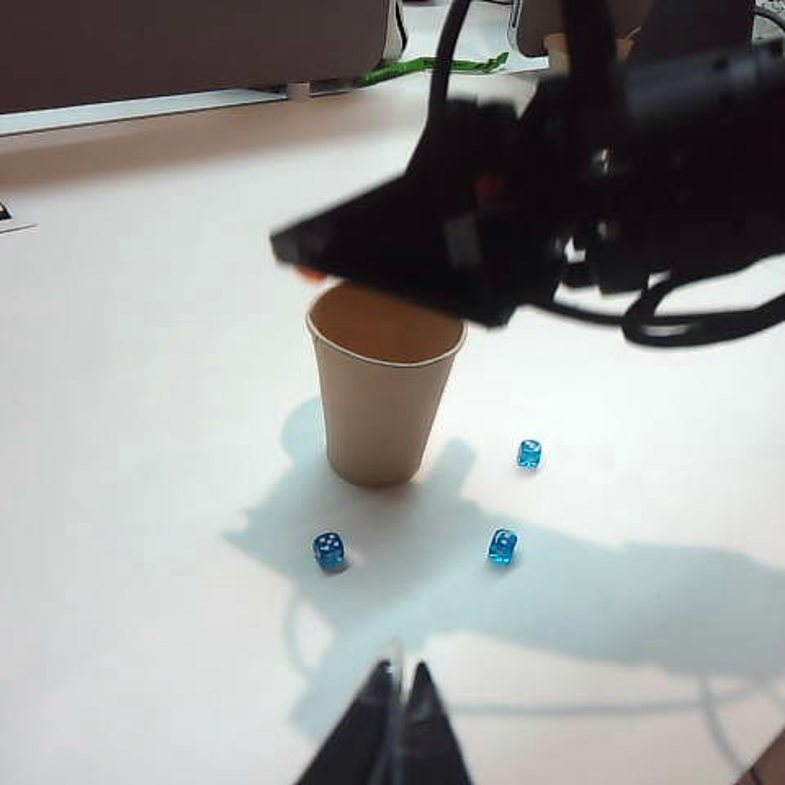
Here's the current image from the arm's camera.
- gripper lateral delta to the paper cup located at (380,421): Left 37 mm.
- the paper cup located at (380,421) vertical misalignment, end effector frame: Down 103 mm.
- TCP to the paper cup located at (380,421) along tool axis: 238 mm.
